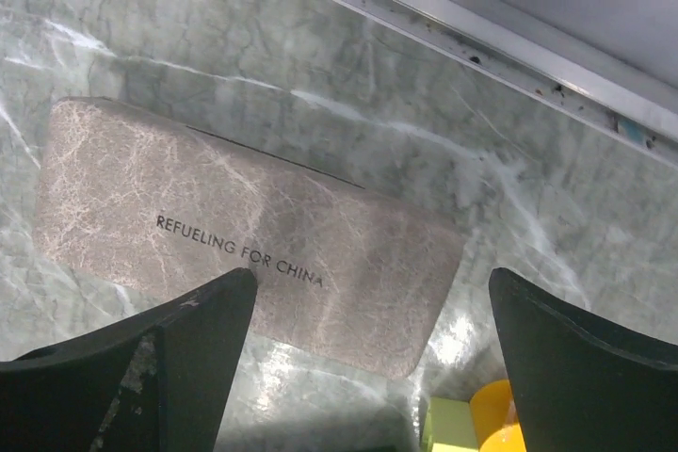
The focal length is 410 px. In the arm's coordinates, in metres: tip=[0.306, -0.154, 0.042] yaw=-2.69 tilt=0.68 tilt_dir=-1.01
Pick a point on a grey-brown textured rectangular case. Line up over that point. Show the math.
Grey-brown textured rectangular case: at (169, 206)
Going straight down, the gripper lands at: (368, 274)
Error right in the image ≈ -0.074 m
Error up in the image ≈ 0.025 m
Image right, in the arm's axes = (cos(yaw), sin(yaw)) = (cos(-2.69), sin(-2.69)) = (-0.900, -0.436)
Image up, in the arm's axes = (-sin(yaw), cos(yaw)) = (0.436, -0.900)
Move = error right × image right + error up × image up = -0.074 × (-0.900, -0.436) + 0.025 × (0.436, -0.900) = (0.077, 0.010) m
Target = tip + move = (0.306, -0.154) + (0.077, 0.010) = (0.383, -0.144) m
Length of the move = √(0.077² + 0.010²) = 0.078 m
Already lined up (within 0.02 m)? 0.078 ≥ 0.02, so no
